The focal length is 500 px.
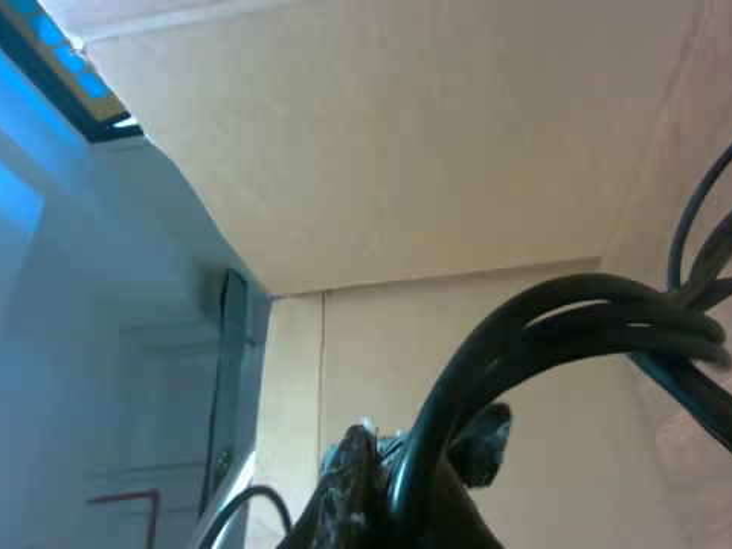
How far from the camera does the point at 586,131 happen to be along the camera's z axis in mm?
743

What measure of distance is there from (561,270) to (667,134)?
47.3 cm

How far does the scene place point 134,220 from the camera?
2.749 metres

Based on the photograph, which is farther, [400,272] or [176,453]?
[176,453]

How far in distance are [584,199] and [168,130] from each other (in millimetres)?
708

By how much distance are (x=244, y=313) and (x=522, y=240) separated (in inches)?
98.39

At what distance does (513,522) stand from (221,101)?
88.5 cm

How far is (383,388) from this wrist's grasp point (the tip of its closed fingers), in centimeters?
102.7

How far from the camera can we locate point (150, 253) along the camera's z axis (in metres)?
2.810

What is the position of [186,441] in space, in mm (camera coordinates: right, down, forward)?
(-1007, 948, 2894)

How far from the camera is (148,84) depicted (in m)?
0.668

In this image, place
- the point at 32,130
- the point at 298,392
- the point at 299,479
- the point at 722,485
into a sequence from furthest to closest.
1. the point at 32,130
2. the point at 298,392
3. the point at 299,479
4. the point at 722,485

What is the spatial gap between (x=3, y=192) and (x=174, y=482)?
5.452 feet

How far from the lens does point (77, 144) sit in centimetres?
247.1

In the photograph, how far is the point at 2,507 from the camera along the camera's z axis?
1.971 meters

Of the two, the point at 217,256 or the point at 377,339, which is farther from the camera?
the point at 217,256

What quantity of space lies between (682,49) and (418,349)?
753 mm

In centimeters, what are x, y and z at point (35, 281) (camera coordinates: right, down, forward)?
(-138.4, 2.9, 219.4)

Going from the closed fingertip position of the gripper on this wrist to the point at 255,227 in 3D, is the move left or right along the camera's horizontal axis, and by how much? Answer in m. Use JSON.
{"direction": "left", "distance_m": 0.212}

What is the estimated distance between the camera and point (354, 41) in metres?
0.612

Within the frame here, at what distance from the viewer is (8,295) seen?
2.084 metres

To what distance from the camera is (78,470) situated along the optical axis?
2286 millimetres

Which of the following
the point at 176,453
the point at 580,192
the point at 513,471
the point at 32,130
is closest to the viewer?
the point at 580,192

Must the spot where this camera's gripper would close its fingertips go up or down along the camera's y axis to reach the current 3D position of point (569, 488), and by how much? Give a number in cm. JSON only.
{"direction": "down", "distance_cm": 38.3}

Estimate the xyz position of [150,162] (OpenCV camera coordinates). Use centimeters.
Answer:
(-110.3, -57.8, 263.7)

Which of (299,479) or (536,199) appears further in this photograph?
(299,479)

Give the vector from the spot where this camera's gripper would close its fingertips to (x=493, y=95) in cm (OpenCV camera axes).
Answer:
(17.2, -28.7, 58.8)
